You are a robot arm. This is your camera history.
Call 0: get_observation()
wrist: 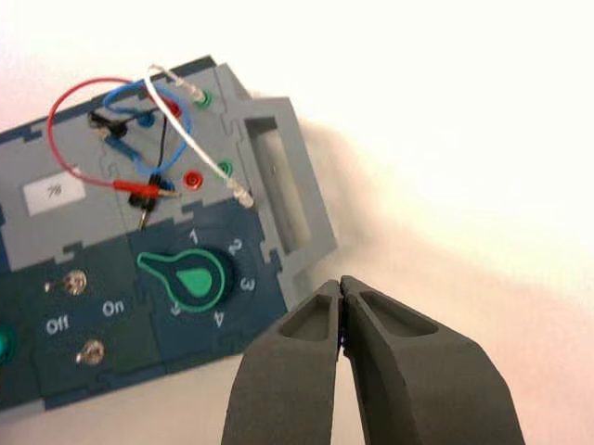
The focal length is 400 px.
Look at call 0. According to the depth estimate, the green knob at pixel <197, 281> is 10.6 in from the camera.
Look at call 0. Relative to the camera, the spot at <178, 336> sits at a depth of 11.4 in.
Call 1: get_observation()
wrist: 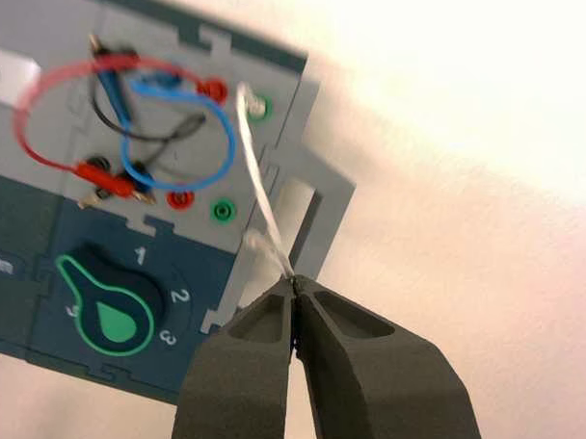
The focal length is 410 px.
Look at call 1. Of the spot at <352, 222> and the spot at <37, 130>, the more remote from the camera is the spot at <352, 222>.
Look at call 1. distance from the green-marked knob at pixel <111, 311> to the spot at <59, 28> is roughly 5.7 in
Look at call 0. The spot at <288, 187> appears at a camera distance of 11.7 in.
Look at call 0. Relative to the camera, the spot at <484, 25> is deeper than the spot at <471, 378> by 10.9 in.
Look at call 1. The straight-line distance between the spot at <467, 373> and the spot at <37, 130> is 14.4 in.
